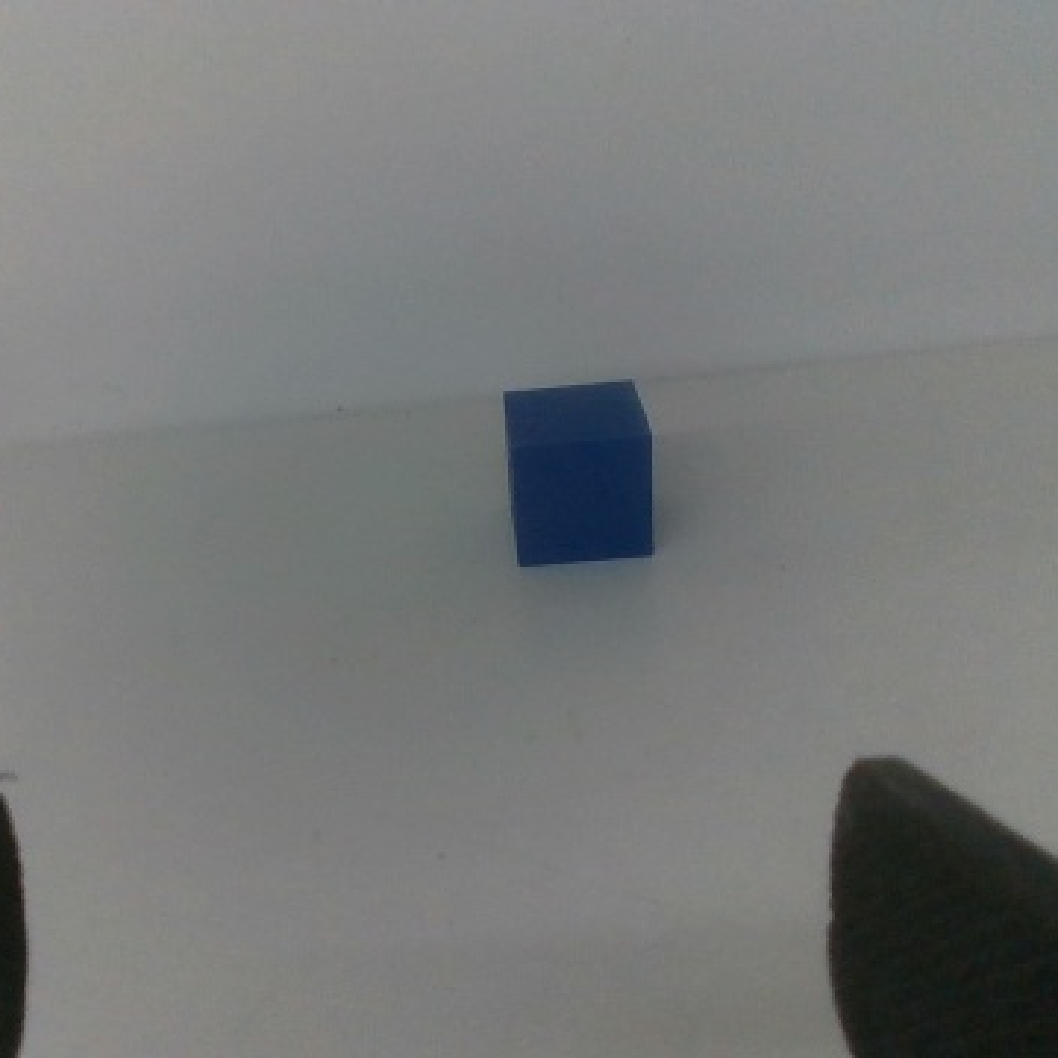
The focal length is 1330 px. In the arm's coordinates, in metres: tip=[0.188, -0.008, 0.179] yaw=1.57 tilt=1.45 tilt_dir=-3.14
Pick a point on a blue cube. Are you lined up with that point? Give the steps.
Blue cube: pixel (574, 424)
Where the gripper would land if lowered straight down: below the picture
Error right in the picture ≈ 0.059 m
Error up in the picture ≈ 0.358 m
Picture right, in the arm's axes = (cos(yaw), sin(yaw)) = (cos(1.57), sin(1.57)) = (0.001, 1.000)
Picture up, in the arm's axes = (-sin(yaw), cos(yaw)) = (-1.000, 0.001)
Move = error right * picture right + error up * picture up = 0.059 * (0.001, 1.000) + 0.358 * (-1.000, 0.001) = (-0.358, 0.059) m
Target = tip + move = (0.188, -0.008) + (-0.358, 0.059) = (-0.170, 0.051) m
Distance to move = sqrt((-0.358)^2 + 0.059^2) = 0.363 m
Lined up (within 0.02 m)? 0.363 >= 0.02, so no
